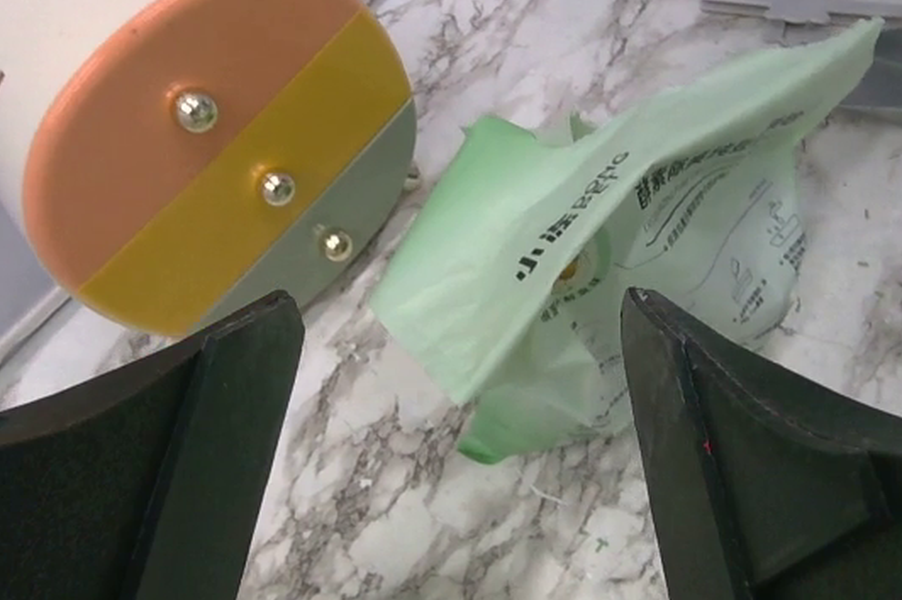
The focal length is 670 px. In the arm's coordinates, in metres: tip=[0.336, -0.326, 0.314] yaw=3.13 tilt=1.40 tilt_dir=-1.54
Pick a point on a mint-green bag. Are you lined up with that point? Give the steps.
Mint-green bag: at (524, 265)
Going straight down, the gripper lands at: (603, 489)
Offset right in the image ≈ 0.003 m
Offset up in the image ≈ 0.041 m
Image right, in the arm's axes = (cos(yaw), sin(yaw)) = (cos(3.13), sin(3.13)) = (-1.000, 0.012)
Image up, in the arm's axes = (-sin(yaw), cos(yaw)) = (-0.012, -1.000)
Move = offset right × image right + offset up × image up = 0.003 × (-1.000, 0.012) + 0.041 × (-0.012, -1.000) = (-0.003, -0.041) m
New position = tip + move = (0.336, -0.326) + (-0.003, -0.041) = (0.333, -0.367) m
Length of the move = √((-0.003)² + (-0.041)²) = 0.041 m
Lined up (within 0.02 m)? 0.041 ≥ 0.02, so no
